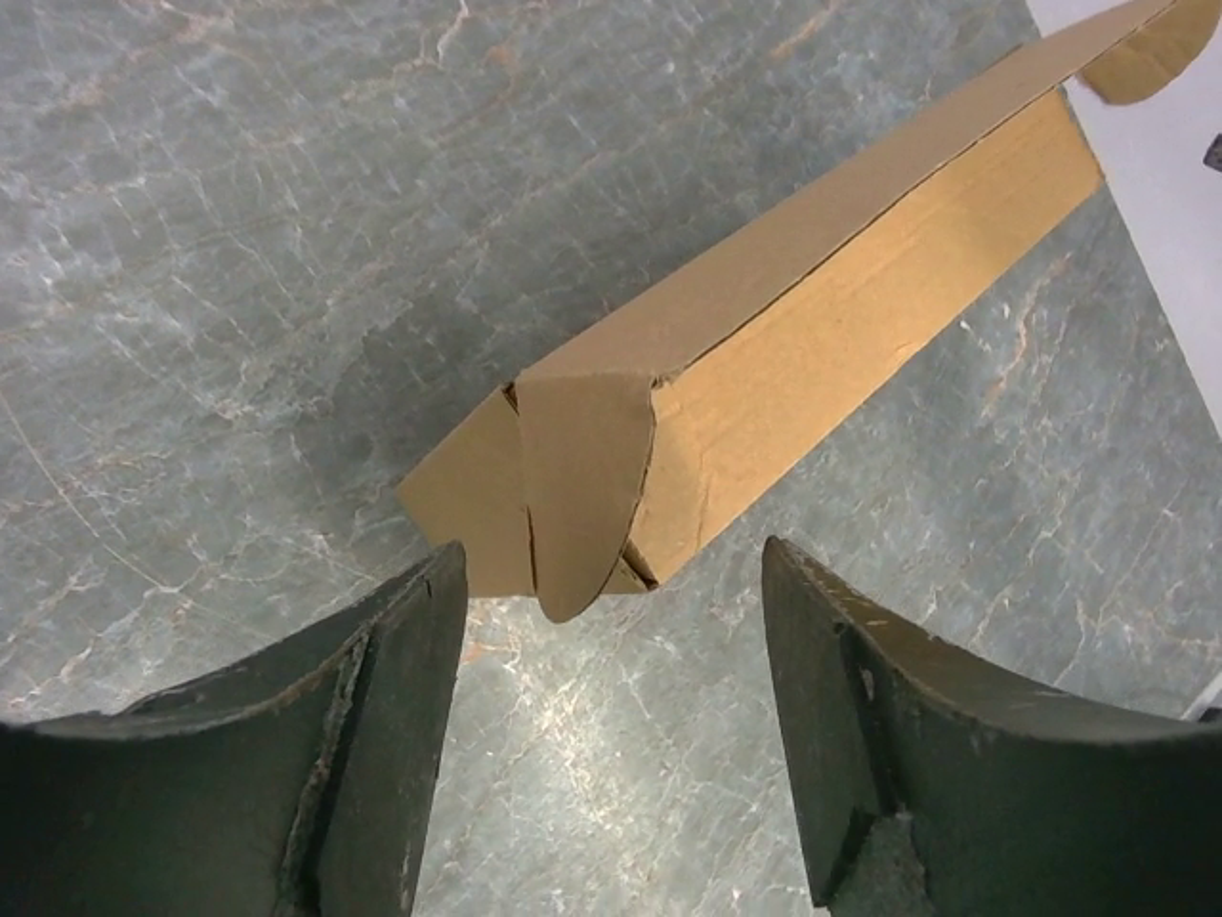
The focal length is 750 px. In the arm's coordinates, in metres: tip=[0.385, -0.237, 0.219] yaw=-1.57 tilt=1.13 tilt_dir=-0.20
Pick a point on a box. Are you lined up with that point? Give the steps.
Box: pixel (604, 467)
Where the gripper would land if lowered straight down: (610, 558)
Offset right in the picture ≈ -0.004 m
Offset up in the picture ≈ 0.018 m
Picture right, in the arm's axes = (cos(yaw), sin(yaw)) = (cos(-1.57), sin(-1.57)) = (0.001, -1.000)
Picture up, in the arm's axes = (-sin(yaw), cos(yaw)) = (1.000, 0.001)
Move = offset right · picture right + offset up · picture up = -0.004 · (0.001, -1.000) + 0.018 · (1.000, 0.001) = (0.018, 0.004) m
Goal = tip + move = (0.385, -0.237) + (0.018, 0.004) = (0.403, -0.233) m
Length of the move = √(0.018² + 0.004²) = 0.018 m
Lined up (within 0.02 m)? 0.018 < 0.02, so yes
